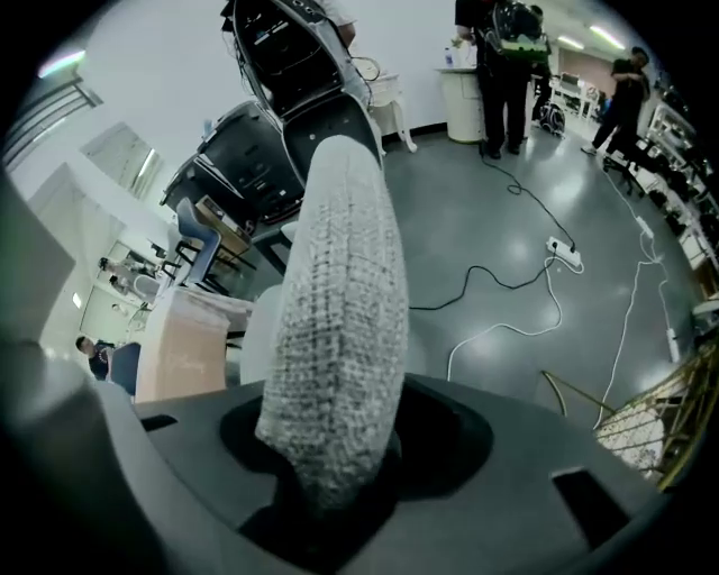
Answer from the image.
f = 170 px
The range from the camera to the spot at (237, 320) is 75cm.
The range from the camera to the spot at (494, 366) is 55cm.
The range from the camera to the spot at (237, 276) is 148cm.
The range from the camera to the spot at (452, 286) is 75cm.
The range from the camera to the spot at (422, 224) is 95cm.
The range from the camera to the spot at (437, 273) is 81cm.
